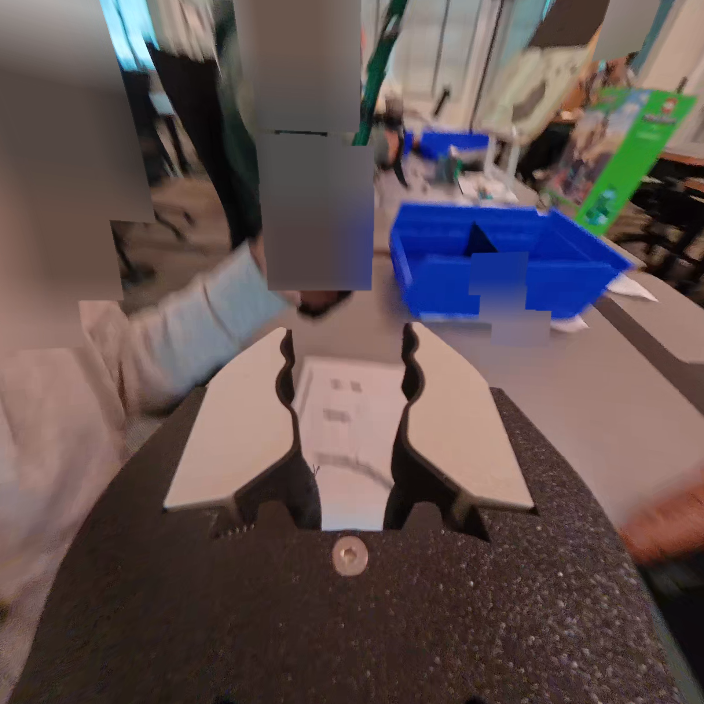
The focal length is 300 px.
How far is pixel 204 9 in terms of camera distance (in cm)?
401.2

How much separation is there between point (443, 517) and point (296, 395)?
0.909 feet

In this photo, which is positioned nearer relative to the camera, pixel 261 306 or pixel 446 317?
pixel 261 306

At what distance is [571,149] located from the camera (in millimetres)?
730

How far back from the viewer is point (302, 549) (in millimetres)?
50

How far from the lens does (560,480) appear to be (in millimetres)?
65

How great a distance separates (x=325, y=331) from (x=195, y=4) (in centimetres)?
616.4

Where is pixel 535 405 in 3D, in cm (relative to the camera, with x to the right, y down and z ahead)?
(21.2, 6.1, 34.0)

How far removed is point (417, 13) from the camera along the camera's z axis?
4.767m

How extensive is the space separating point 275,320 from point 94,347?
20.6cm

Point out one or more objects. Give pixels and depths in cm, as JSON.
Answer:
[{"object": "blue bin", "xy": [564, 244], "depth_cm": 50.0}, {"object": "booklet", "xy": [346, 415], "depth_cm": 31.5}]

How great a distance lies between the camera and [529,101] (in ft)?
2.586

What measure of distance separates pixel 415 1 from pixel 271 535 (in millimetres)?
7371

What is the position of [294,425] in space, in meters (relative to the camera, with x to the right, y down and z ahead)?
(-0.015, 0.019, 0.078)

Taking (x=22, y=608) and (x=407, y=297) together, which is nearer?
(x=22, y=608)

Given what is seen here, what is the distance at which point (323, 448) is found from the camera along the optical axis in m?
0.284

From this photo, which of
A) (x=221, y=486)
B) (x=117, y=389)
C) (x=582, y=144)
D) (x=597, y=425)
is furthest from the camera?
(x=582, y=144)

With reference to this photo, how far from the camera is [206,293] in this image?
30.1 cm
